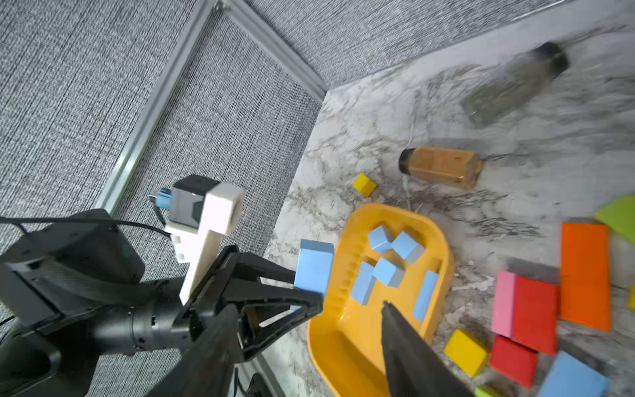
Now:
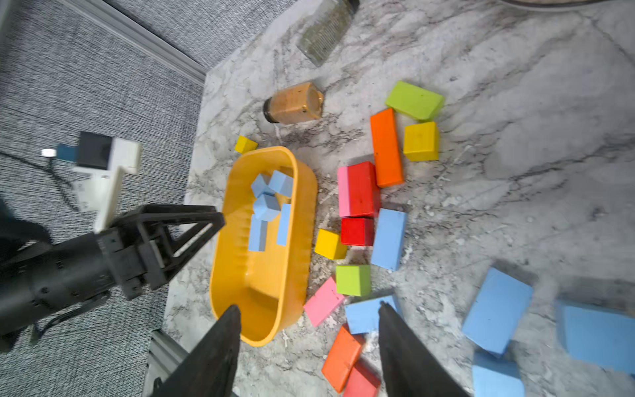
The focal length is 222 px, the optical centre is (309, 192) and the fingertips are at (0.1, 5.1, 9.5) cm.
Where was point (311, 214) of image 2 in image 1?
[442, 300]
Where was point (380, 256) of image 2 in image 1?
out of view
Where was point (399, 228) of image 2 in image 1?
[593, 395]
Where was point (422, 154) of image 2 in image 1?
out of view
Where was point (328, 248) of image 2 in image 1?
[465, 359]
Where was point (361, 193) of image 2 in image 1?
[534, 321]
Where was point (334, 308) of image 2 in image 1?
out of view
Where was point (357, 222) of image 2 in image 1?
[521, 353]
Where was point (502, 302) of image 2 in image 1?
out of view
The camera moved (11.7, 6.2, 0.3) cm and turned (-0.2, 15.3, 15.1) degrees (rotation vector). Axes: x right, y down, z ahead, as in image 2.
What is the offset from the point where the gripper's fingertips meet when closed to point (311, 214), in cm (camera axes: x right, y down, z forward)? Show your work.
Match in image 1: (442, 300)
Lens distortion: small
Without the rotation = (442, 300) rotated by (0.2, -15.3, -15.1) degrees = (391, 260)
Shift in x = 391 - 311 = 80 px
Pixels from centre = 391 - 309 = 82 px
Depth = (focal length × move right - pixels from centre × move ahead) / shift = (222 × 11.7 - 82 × 0.3) / 80 = (2597.4 - 24.6) / 80 = 2572.8 / 80 = 32.2 cm
Right of the camera ≈ 0.2 cm
Down from the camera ≈ 2.9 cm
Offset = (right, down, depth) - fingertips = (0.2, 2.9, 32.2) - (0.1, 5.1, 9.5) = (0.1, -2.2, 22.7) cm
Would closing now pinch that exact spot? no
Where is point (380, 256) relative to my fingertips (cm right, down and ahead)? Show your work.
Match in image 1: out of view, so can't triangulate
Depth ≈ 25.2 cm
Right of the camera ≈ 8.1 cm
Down from the camera ≈ 6.8 cm
Offset = (right, down, depth) - fingertips = (8.1, 6.8, 25.2) - (0.1, 5.1, 9.5) = (8.0, 1.7, 15.7) cm
Would closing now pinch that exact spot? no
